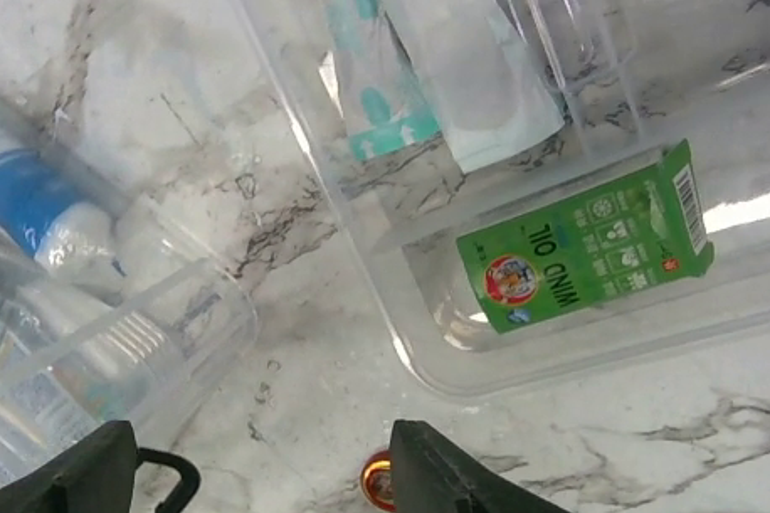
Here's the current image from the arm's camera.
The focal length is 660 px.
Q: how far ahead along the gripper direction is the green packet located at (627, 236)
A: 48 millimeters
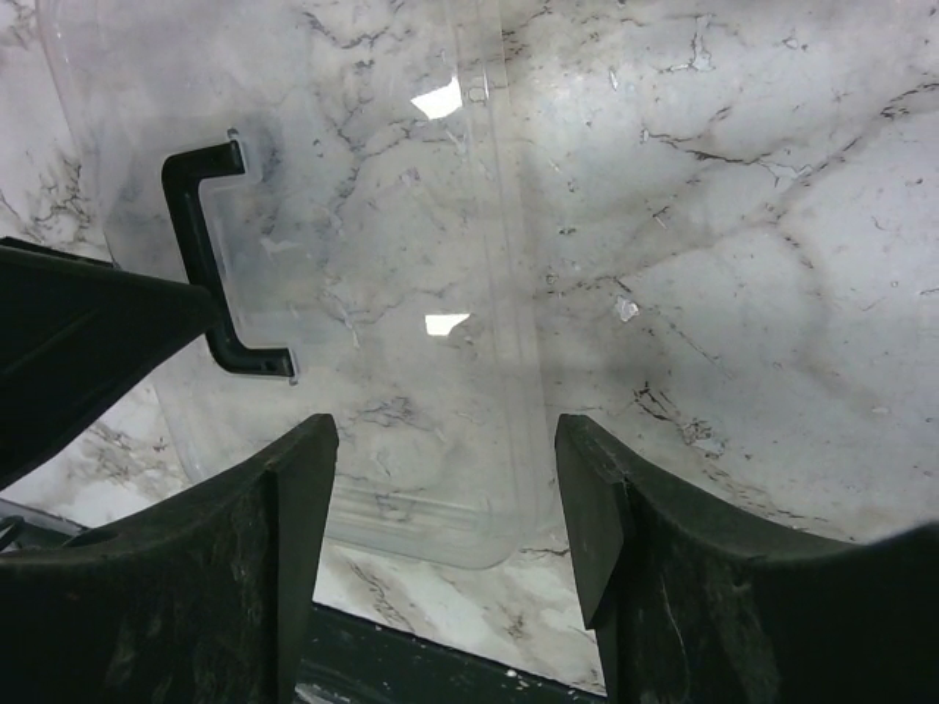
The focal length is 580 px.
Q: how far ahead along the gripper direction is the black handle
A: 89 millimeters
